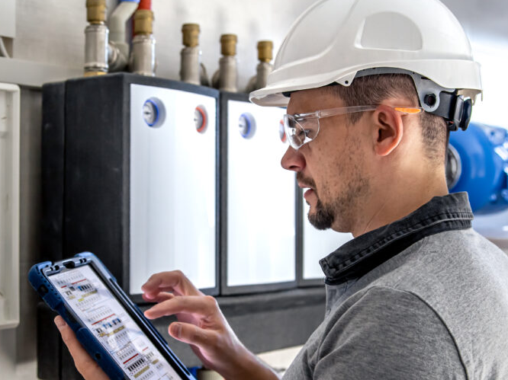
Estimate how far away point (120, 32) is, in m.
1.421
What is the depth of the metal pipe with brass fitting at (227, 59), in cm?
155.3
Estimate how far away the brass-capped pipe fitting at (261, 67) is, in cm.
163.2
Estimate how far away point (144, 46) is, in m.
1.360
